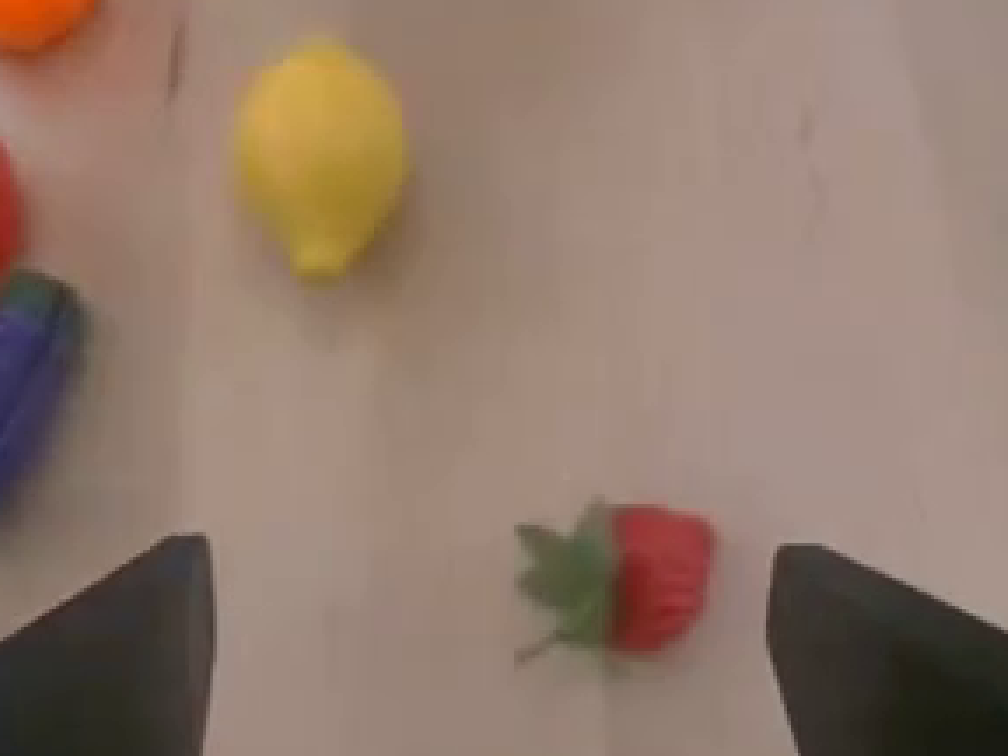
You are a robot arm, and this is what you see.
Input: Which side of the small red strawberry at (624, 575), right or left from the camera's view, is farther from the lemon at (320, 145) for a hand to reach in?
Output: Right.
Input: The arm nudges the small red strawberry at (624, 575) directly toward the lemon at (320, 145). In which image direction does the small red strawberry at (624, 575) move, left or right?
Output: Left.
